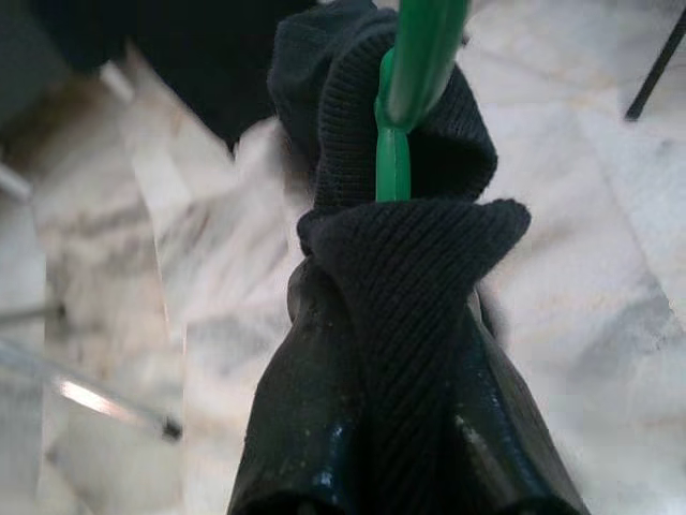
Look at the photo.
Input: Is pixel 265,176 nearer to the camera than pixel 485,265, or the other way round?
Output: pixel 485,265
Input: I want to know how far pixel 438,230 is from the camera. (Unit: meters)
Output: 0.059
Input: Find the depth of pixel 145,300. (Unit: meters)
Output: 0.895
Input: Less than 0.12 m from the camera: is that where pixel 363,230 is?
Output: Yes.
Input: How far does pixel 363,230 sit from pixel 388,174? (Unit: meters)
Output: 0.020
Input: does the camera sit more than 0.2 m from pixel 388,174
Output: No.
Input: Depth to pixel 583,274, please. (Unit: meters)
Output: 0.716
